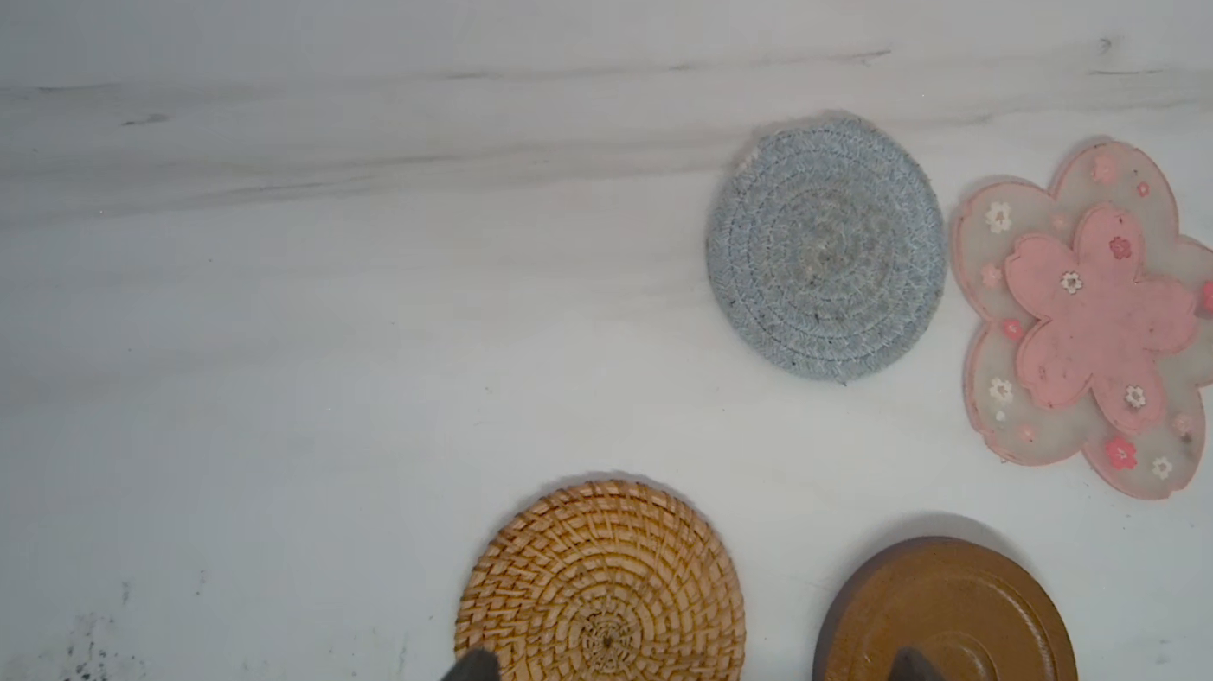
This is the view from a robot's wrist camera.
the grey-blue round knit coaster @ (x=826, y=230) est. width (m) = 0.11
